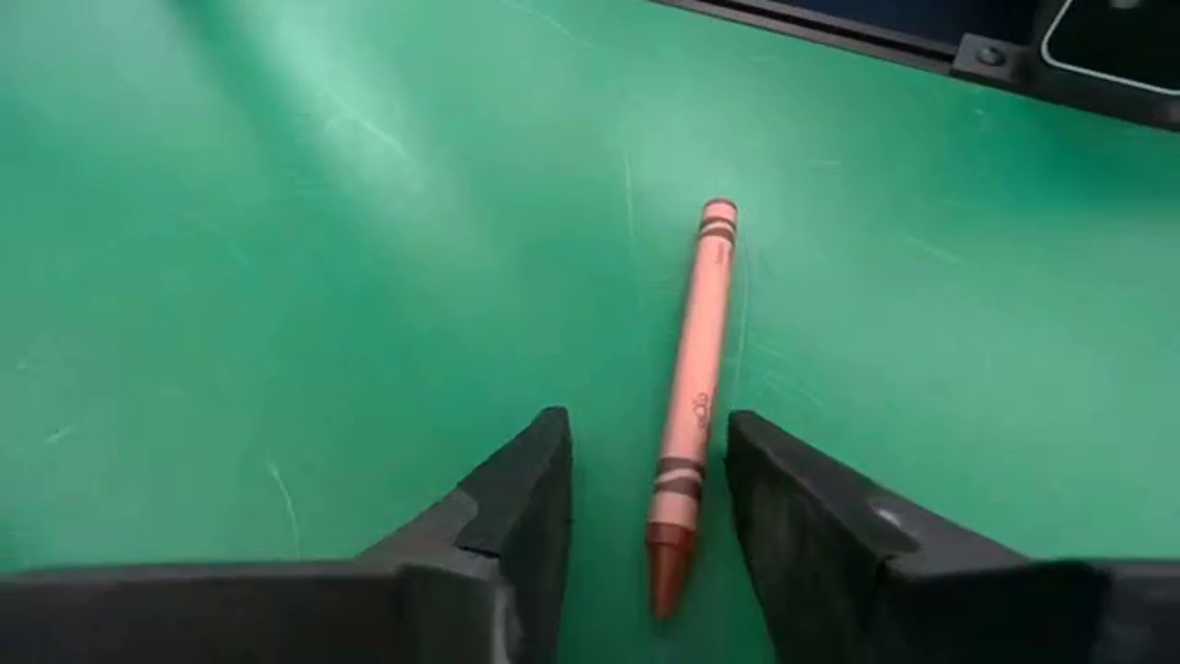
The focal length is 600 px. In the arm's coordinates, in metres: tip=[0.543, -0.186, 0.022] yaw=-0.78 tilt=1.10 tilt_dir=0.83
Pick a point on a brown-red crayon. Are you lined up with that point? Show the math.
Brown-red crayon: at (703, 338)
Going straight down, the gripper lands at: (650, 463)
Gap right in the picture ≈ 0.012 m
Gap up in the picture ≈ 0.020 m
Picture right, in the arm's axes = (cos(yaw), sin(yaw)) = (cos(-0.78), sin(-0.78)) = (0.711, -0.703)
Picture up, in the arm's axes = (-sin(yaw), cos(yaw)) = (0.703, 0.711)
Move = gap right × picture right + gap up × picture up = 0.012 × (0.711, -0.703) + 0.020 × (0.703, 0.711) = (0.023, 0.006) m
New position = tip + move = (0.543, -0.186) + (0.023, 0.006) = (0.566, -0.180) m
Distance to move = √(0.023² + 0.006²) = 0.024 m
Lined up (within 0.02 m)? 0.024 ≥ 0.02, so no
